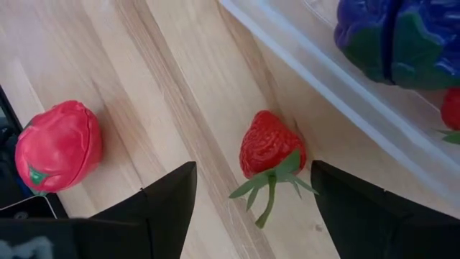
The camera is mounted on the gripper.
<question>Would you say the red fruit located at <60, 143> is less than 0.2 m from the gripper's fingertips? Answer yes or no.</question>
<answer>Yes.</answer>
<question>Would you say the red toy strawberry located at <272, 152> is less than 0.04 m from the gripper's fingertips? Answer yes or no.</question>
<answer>Yes.</answer>
